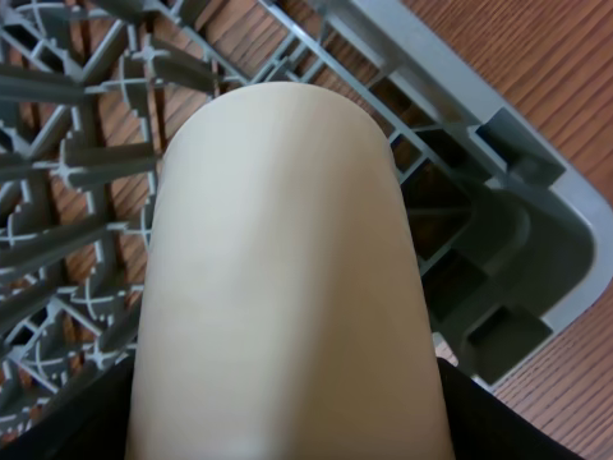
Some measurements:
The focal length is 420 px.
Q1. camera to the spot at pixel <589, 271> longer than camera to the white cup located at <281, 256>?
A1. yes

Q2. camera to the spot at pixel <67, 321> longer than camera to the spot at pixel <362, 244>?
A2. yes

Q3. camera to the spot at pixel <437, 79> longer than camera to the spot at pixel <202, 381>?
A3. yes

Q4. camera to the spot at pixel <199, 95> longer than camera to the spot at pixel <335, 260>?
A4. yes

